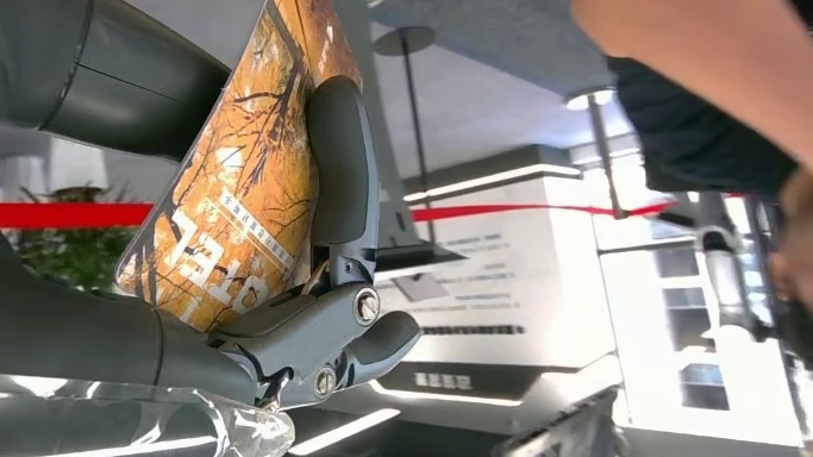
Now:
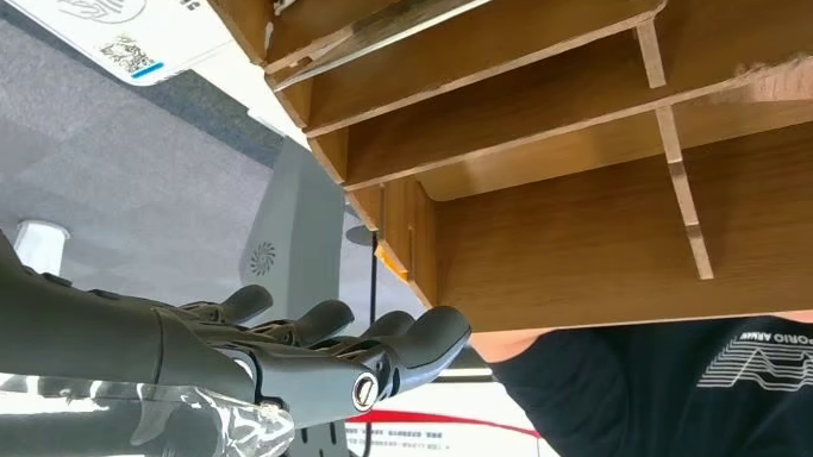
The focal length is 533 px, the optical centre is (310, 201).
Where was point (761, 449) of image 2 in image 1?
out of view
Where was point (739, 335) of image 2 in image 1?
out of view
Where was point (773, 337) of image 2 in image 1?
out of view
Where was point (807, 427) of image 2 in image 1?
out of view
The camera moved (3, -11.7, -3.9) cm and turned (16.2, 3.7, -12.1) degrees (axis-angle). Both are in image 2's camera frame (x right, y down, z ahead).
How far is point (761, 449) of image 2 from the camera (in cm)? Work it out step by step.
Match in image 1: out of view, so can't triangulate
Depth ~ 67.1 cm
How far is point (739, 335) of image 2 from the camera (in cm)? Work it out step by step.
Match in image 1: out of view, so can't triangulate
Depth ~ 69.6 cm
